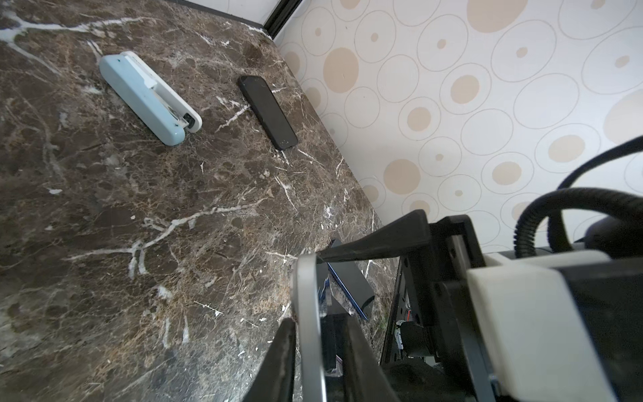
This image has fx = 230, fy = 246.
The breadth of the pale blue stapler is about 5 centimeters.
The estimated depth of the pale blue stapler from the camera is 26 centimeters.
